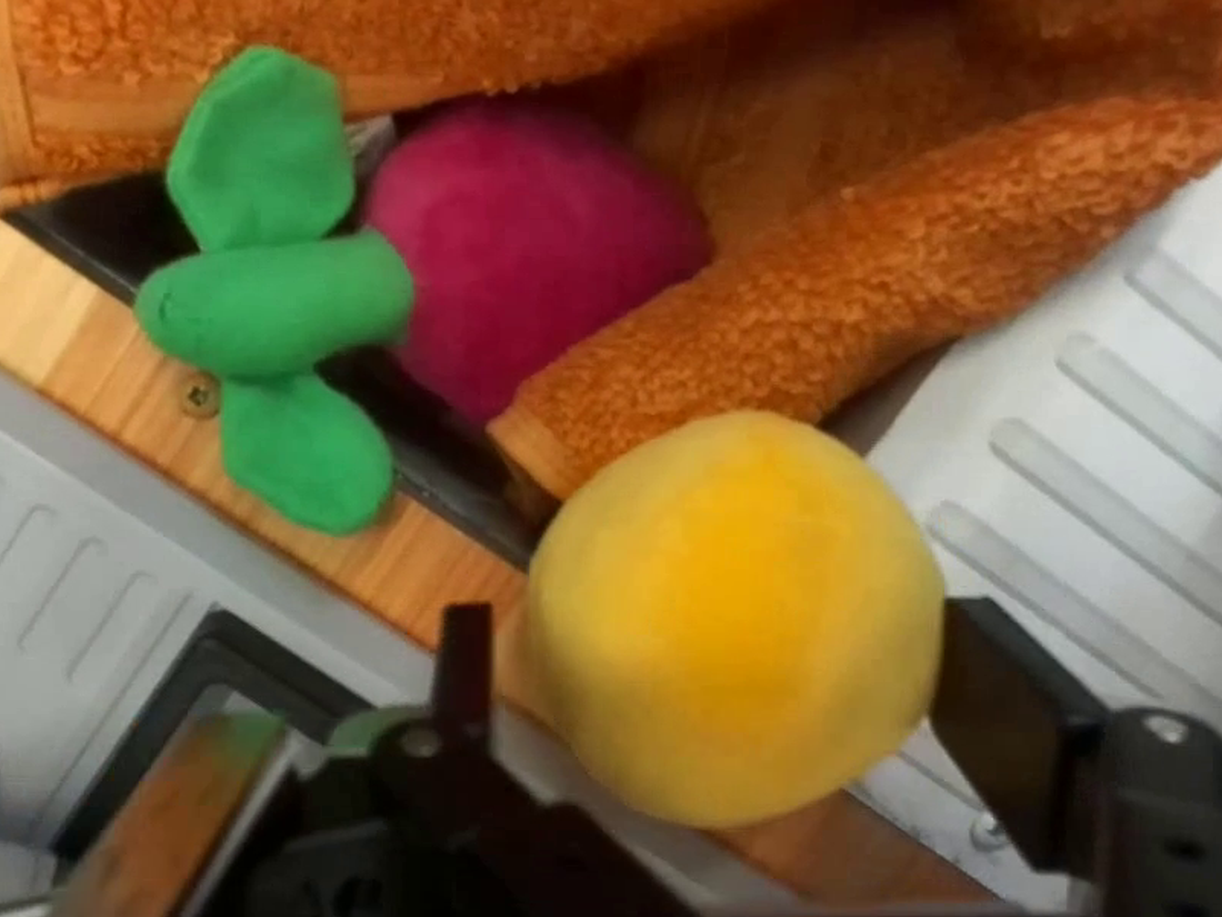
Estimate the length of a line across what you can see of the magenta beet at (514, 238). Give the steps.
Actual size ~ 4.6 cm
Edges: (427, 119), (586, 337)
Size in the image = sqrt((586 - 427)**2 + (337 - 119)**2) = 270 px
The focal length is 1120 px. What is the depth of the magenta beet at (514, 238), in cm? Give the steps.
Distance = focal length * actual size / size in the image = 1120 * 4.6 / 270 = 19.1 cm
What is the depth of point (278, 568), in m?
0.195
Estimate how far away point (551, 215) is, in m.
0.195
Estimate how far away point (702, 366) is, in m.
0.182
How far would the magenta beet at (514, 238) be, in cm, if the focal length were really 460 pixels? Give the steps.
Distance = focal length * actual size / size in the image = 460 * 4.6 / 270 = 7.8 cm
